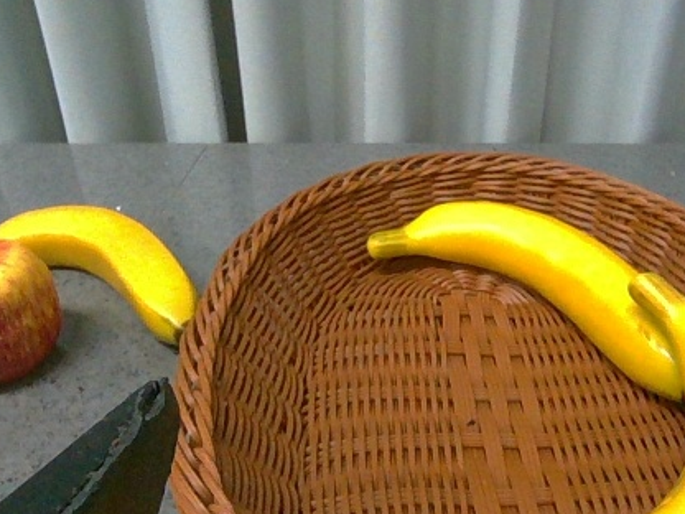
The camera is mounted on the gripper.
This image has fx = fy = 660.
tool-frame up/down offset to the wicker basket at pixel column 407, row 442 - down by 14.5 centimetres
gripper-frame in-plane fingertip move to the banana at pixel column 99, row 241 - left by 17.2 centimetres, down by 12.6 centimetres
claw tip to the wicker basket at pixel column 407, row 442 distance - 19.2 centimetres
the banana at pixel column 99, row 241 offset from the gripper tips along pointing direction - 26.6 centimetres
